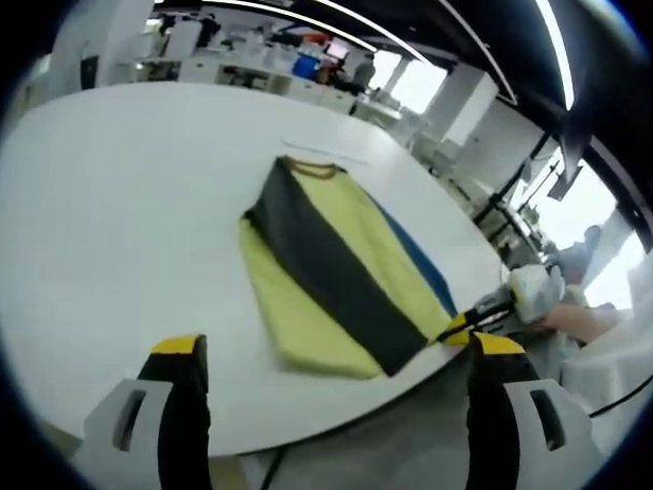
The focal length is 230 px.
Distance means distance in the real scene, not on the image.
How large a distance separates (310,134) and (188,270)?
1.916ft

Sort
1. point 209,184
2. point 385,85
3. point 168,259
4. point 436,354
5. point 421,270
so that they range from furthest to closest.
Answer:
1. point 385,85
2. point 421,270
3. point 209,184
4. point 436,354
5. point 168,259

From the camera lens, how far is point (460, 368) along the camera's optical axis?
283 millimetres

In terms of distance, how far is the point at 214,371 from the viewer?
164 mm

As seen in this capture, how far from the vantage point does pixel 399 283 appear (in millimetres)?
339

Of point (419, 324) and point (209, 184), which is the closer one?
point (419, 324)

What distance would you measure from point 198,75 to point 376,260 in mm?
2354

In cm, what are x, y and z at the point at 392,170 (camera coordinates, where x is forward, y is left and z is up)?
(73.5, -23.1, 26.3)

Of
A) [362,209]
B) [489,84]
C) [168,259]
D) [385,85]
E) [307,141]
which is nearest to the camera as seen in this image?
[168,259]

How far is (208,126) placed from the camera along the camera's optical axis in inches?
17.83

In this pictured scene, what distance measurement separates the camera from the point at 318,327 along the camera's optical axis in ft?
0.783

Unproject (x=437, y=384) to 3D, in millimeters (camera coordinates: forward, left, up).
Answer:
(252, -158, -205)

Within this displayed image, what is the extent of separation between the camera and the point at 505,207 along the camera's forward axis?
0.733 metres

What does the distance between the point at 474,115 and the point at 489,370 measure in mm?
4950

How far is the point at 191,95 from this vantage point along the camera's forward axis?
571 mm

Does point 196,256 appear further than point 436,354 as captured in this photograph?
No

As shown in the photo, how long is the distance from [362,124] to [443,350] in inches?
44.86

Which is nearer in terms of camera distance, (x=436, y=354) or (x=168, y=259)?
(x=168, y=259)

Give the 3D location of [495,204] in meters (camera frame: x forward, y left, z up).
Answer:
(0.823, -0.789, 0.190)

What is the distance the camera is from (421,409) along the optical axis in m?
0.215

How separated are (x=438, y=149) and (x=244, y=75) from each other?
3.907 metres

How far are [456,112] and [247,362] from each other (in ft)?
15.327

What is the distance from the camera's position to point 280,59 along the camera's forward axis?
5.626ft
